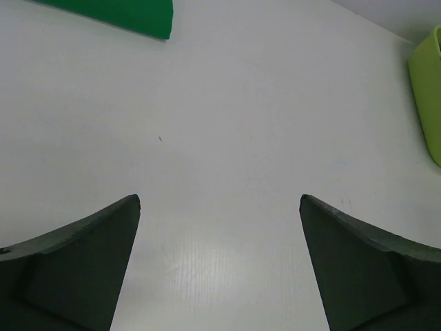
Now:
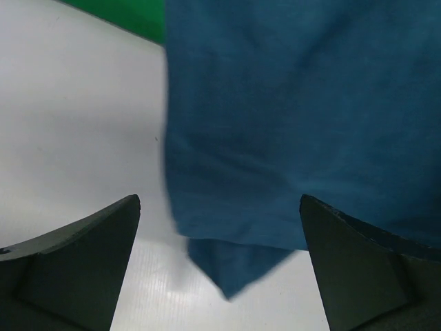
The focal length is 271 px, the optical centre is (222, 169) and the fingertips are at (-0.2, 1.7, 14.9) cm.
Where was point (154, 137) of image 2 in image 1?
[158, 137]
